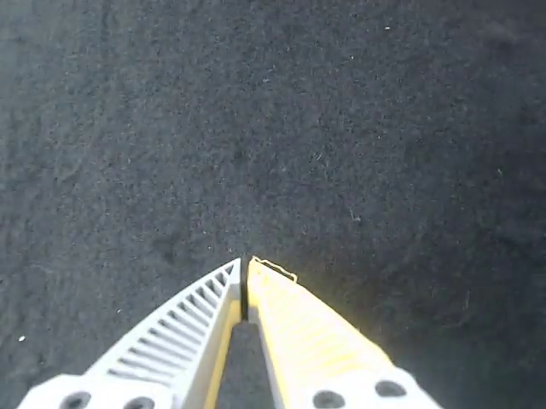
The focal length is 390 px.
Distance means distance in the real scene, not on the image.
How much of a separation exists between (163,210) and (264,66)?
0.08 meters

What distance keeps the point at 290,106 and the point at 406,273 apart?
0.09 meters

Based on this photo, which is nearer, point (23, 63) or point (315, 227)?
point (315, 227)

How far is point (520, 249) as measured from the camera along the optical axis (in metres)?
0.14

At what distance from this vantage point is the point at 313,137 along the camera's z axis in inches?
6.56

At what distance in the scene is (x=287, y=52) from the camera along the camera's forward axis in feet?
0.59

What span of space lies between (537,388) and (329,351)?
0.309ft

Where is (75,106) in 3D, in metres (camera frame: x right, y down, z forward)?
(-0.092, -0.046, 0.191)

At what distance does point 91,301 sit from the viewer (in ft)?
0.53

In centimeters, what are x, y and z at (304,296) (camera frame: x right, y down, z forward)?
(1.1, 2.7, 10.7)

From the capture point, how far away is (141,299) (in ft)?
0.52

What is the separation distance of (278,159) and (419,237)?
6.4 cm

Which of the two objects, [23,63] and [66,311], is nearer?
[66,311]

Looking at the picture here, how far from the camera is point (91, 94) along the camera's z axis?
0.627 ft

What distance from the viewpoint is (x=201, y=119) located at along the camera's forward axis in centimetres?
17.8

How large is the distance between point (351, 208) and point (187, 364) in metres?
0.10

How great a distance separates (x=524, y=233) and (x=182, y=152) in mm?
141

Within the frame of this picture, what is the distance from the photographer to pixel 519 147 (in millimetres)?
152

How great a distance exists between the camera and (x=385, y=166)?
0.16 m

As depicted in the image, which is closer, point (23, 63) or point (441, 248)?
point (441, 248)

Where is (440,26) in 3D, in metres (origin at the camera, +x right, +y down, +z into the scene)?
(0.078, -0.077, 0.172)
